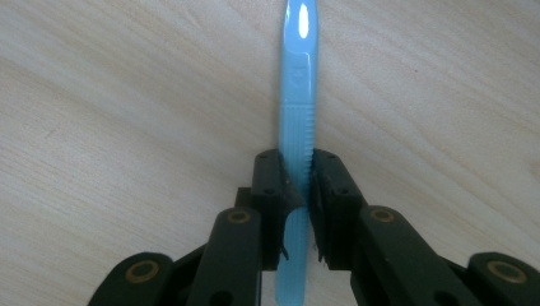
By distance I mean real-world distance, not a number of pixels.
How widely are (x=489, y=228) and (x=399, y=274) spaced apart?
0.106 metres

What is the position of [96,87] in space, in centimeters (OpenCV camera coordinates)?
(-6.8, -2.6, 10.8)

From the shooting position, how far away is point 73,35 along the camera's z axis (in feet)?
0.341

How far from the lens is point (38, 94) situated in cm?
10.8

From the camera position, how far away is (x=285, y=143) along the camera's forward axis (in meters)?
0.086

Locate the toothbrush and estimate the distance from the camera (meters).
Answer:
(297, 96), 0.080 meters

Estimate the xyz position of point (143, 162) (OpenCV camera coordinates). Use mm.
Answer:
(-52, 4, 114)

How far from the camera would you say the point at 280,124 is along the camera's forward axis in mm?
86

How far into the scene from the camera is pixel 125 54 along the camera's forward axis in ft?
0.346

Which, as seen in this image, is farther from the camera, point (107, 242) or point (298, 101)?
point (107, 242)

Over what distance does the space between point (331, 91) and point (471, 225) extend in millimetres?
87

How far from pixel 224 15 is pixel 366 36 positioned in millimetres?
54

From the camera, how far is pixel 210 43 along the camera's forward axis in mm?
105

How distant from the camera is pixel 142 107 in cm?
11.0

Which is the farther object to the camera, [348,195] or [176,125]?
[176,125]

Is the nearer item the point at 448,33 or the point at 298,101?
the point at 298,101

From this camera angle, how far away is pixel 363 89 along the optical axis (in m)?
0.109

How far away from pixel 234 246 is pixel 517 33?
5.11 inches
